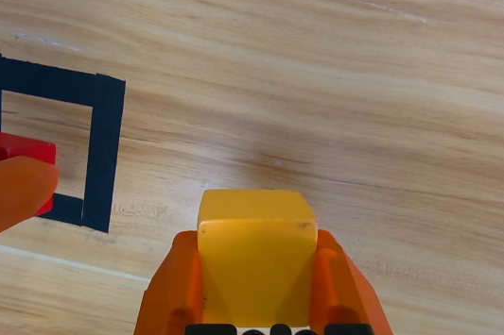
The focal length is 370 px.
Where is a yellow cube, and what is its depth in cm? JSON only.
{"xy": [258, 234], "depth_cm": 12.7}
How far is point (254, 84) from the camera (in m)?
0.225
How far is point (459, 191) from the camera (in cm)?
23.1
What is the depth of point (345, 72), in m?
0.219
